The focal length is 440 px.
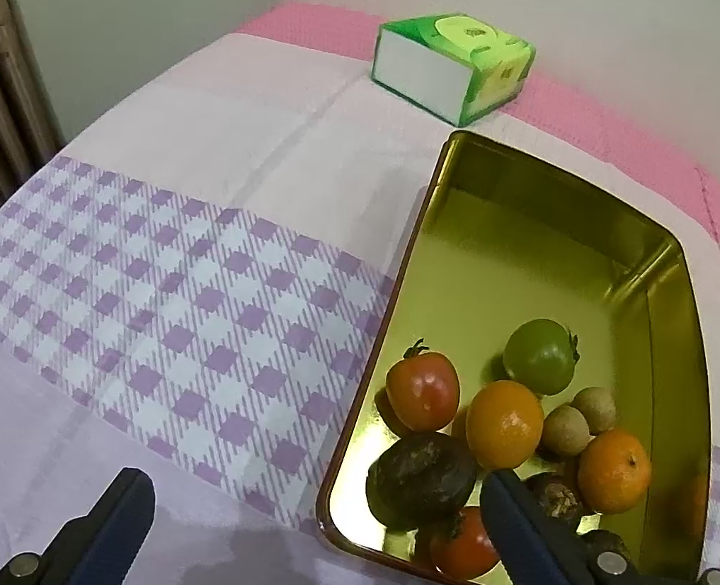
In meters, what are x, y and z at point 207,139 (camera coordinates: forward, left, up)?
(0.287, 0.106, 0.113)

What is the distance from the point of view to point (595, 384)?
0.22 m

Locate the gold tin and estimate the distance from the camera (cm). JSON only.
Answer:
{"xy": [667, 324], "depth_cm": 22.9}

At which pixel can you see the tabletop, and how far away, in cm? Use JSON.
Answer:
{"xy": [151, 310], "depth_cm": 20.3}

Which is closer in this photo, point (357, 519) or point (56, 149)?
point (357, 519)

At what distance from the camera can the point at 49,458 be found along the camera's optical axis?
0.499ft

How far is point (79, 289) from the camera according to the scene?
0.21 m

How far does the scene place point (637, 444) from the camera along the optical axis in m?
0.17

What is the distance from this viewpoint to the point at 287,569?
0.480 ft

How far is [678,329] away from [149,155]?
365mm

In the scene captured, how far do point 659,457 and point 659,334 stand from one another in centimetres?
8.2

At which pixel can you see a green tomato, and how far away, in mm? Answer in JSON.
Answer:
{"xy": [540, 356], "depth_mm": 190}

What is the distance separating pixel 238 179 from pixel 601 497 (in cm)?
26.9

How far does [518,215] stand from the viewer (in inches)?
11.09

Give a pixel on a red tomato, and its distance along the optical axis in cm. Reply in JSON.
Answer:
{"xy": [423, 389], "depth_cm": 17.3}

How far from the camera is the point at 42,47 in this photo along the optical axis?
0.66m

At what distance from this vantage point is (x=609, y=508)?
0.523 ft

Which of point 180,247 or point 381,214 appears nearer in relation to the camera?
point 180,247

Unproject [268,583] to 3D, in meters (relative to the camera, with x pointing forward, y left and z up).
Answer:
(0.142, 0.034, -0.114)

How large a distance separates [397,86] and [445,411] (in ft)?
0.96

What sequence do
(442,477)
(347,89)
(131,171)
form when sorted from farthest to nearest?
1. (347,89)
2. (131,171)
3. (442,477)
